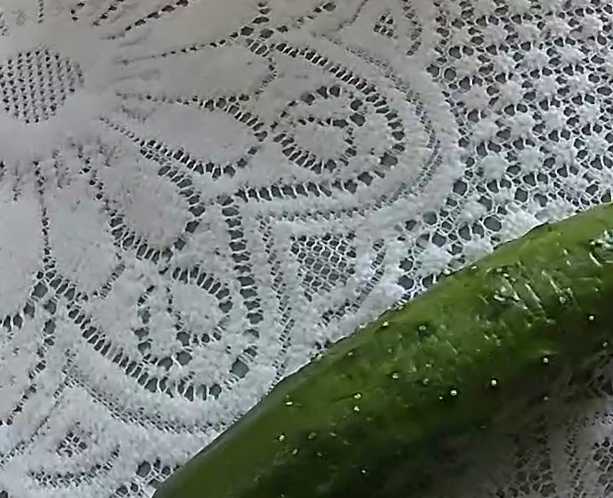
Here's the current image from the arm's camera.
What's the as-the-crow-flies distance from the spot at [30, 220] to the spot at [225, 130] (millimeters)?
64

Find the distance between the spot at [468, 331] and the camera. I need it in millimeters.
134

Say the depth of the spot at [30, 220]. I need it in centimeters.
19.4

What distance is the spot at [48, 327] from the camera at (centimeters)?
18.3

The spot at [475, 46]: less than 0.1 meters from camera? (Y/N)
N

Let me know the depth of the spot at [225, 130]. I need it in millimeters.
199

